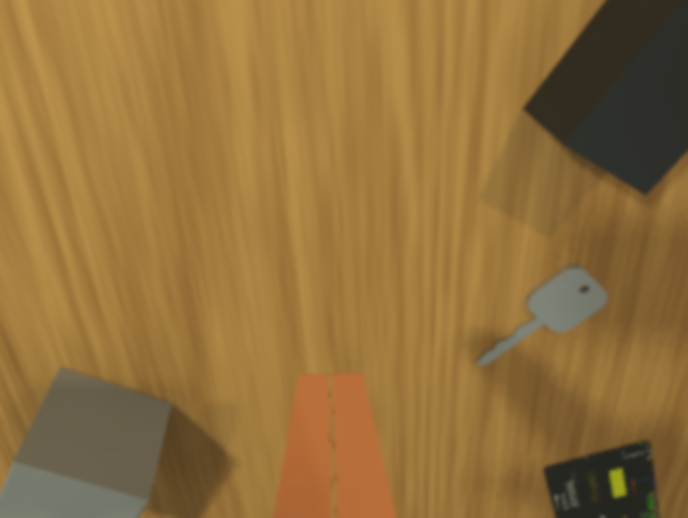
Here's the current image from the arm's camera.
**Question:** Range to the spot at pixel [481, 3]? Give it in mm. Answer in JSON.
**Answer:** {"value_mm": 184}

**Question:** Check: the spot at pixel [97, 48] nearer than 430 millimeters to camera? Answer in JSON.
**Answer:** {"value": true}

**Question:** which one is more distant the spot at pixel [46, 430] or the card at pixel [604, 500]
Answer in JSON.
**Answer:** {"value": "card at pixel [604, 500]"}

**Question:** From this vantage point, how far off is the cube at pixel [81, 473]? Give it in mm. Answer in JSON.
**Answer:** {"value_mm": 217}

